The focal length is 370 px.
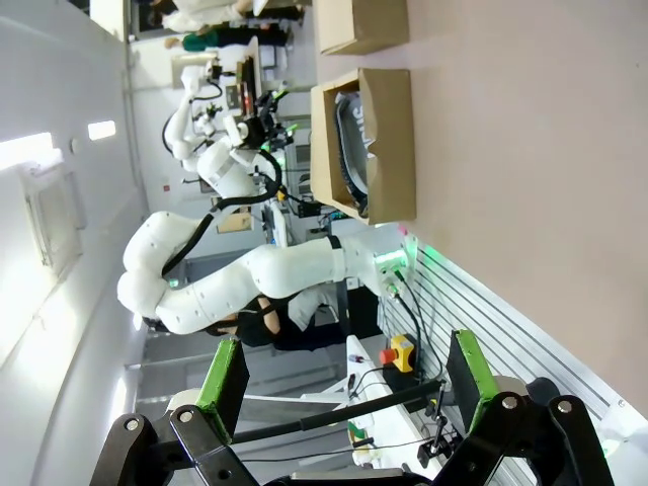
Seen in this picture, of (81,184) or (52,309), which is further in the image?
(81,184)

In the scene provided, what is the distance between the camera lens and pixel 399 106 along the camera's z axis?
1.731ft

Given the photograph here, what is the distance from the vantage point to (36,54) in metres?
2.011

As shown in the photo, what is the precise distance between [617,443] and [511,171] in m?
0.395

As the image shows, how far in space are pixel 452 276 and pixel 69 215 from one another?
312.2 centimetres

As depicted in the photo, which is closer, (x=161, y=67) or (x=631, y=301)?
(x=631, y=301)

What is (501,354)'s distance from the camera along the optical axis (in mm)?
611

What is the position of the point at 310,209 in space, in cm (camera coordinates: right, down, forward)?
(-9.6, -26.9, 242.8)

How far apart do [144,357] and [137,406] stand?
848mm

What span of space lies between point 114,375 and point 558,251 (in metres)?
3.884

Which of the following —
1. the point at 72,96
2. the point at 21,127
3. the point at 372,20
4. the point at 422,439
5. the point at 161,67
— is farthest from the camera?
the point at 161,67

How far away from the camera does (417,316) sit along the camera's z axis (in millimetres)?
923

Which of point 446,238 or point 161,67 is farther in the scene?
point 161,67

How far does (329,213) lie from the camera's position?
257.1cm

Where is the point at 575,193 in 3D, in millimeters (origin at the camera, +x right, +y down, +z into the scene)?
(231, -52, 284)

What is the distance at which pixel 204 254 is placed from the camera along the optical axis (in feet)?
16.580

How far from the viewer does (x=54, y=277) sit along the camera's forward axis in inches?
88.84

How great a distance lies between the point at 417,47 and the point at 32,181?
2.754 m

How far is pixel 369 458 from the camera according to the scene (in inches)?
44.85

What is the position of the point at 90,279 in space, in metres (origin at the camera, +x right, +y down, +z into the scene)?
(-2.211, 0.283, 3.004)

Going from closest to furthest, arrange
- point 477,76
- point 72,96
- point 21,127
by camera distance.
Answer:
point 477,76 < point 21,127 < point 72,96

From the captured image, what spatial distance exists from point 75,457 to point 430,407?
2570 millimetres

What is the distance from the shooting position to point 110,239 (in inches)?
147.57
